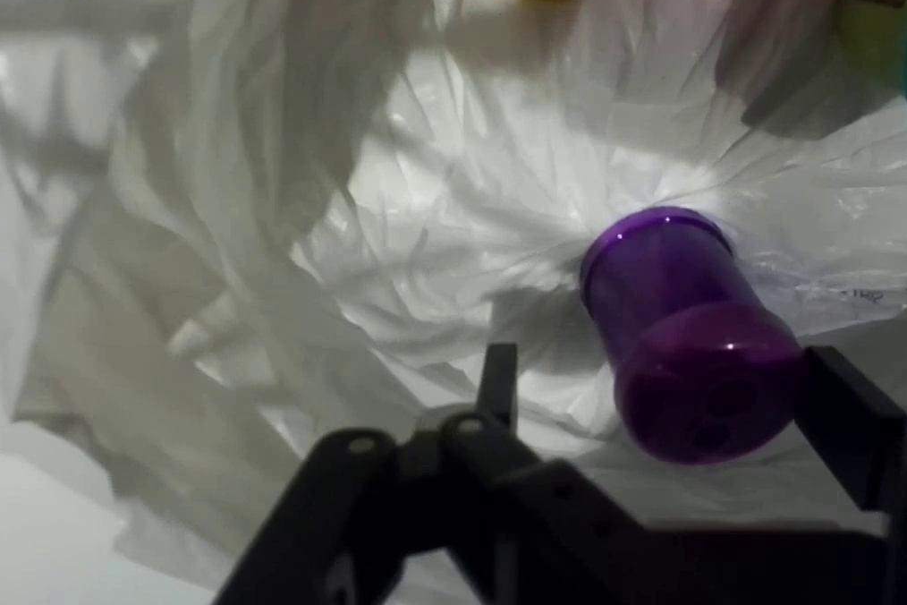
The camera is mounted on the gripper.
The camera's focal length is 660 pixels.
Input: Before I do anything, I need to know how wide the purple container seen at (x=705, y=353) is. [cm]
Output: 4.1 centimetres
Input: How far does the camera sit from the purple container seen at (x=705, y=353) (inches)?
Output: 5.7 inches
